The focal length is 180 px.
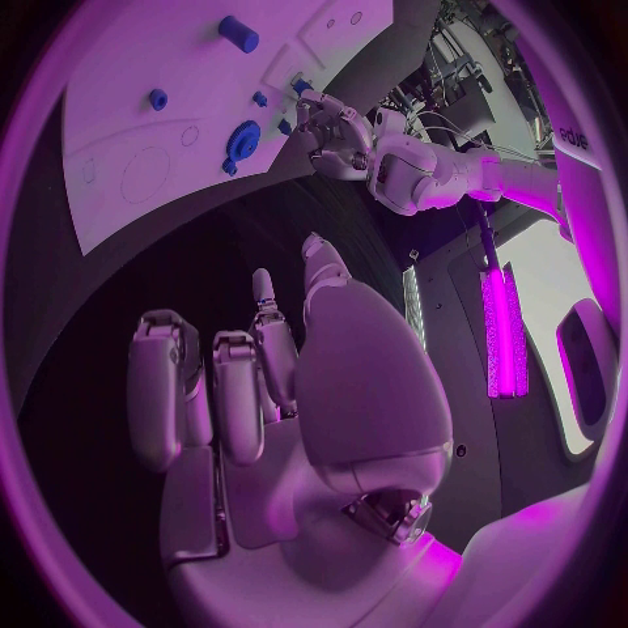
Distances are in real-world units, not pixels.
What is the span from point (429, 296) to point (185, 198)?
241.0 cm

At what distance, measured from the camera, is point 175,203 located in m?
0.223

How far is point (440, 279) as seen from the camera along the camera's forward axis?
6.259 ft

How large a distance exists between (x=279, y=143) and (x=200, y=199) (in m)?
0.193

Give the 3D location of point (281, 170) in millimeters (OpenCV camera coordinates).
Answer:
(-87, -366, 489)

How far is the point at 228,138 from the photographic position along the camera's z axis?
194mm

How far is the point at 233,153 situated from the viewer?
215mm

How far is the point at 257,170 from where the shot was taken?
347 millimetres

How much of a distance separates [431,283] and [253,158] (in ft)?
7.975

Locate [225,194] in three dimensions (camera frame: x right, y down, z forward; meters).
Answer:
(-0.190, -0.218, 0.339)

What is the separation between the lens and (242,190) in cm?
39.2

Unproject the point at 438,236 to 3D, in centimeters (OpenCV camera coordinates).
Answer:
(194.1, -93.2, 212.0)

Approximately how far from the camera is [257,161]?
12.29 inches

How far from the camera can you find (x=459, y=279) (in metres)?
1.659

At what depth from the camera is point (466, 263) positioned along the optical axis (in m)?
1.679
